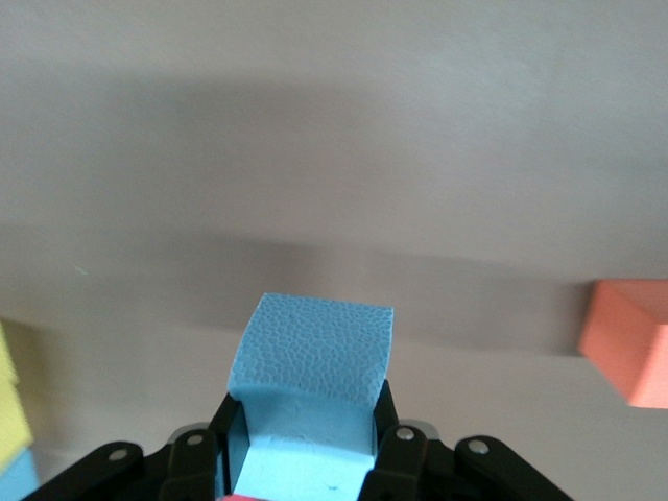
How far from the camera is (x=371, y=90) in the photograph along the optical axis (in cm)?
24.2

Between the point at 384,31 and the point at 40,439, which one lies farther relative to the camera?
the point at 40,439

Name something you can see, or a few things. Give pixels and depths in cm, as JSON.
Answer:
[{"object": "light blue block", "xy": [313, 386], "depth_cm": 14.0}]

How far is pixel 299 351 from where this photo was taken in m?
0.16

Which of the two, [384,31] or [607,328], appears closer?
[384,31]

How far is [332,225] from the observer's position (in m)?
0.28

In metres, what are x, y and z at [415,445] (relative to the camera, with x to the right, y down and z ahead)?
(0.022, 0.053, 0.110)

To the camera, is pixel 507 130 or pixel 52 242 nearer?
pixel 507 130

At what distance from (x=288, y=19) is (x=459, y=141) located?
0.12 meters

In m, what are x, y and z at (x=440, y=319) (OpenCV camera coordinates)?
(0.077, 0.050, 0.298)

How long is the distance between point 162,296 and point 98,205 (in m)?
0.08

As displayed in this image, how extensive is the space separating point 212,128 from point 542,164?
210 millimetres

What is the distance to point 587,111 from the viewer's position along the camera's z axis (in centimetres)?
24.1

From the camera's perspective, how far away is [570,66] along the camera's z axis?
9.16 inches

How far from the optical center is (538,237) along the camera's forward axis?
10.72 inches

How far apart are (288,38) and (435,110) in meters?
0.10

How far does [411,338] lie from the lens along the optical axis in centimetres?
30.5

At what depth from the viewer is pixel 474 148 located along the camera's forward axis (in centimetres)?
25.2
